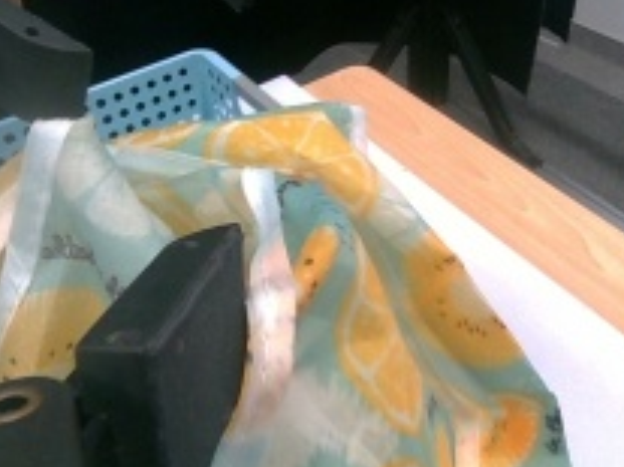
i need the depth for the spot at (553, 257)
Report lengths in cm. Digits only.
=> 50.4
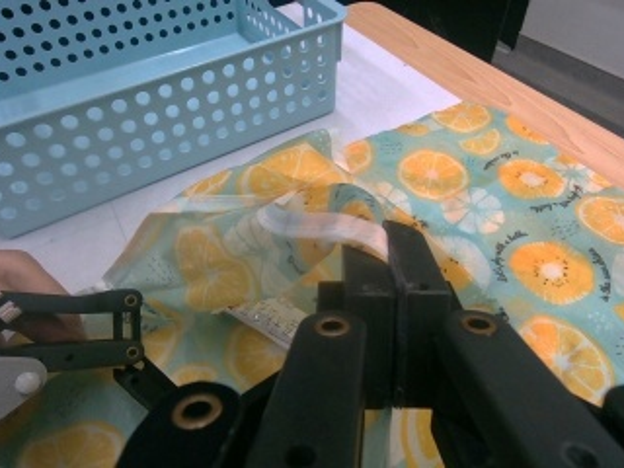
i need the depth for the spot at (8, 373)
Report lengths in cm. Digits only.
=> 15.2
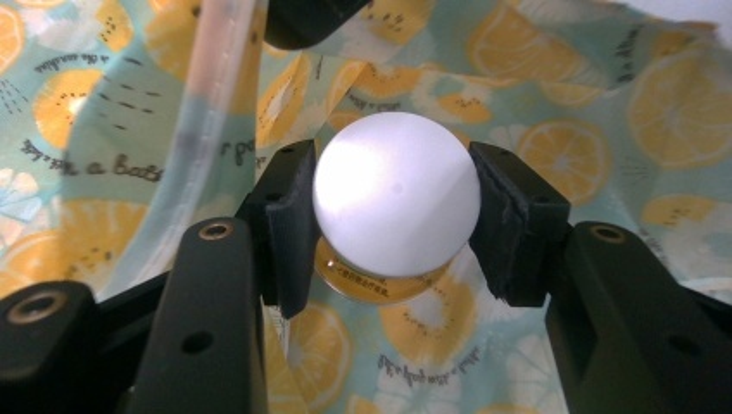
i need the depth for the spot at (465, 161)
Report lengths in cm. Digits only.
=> 8.7
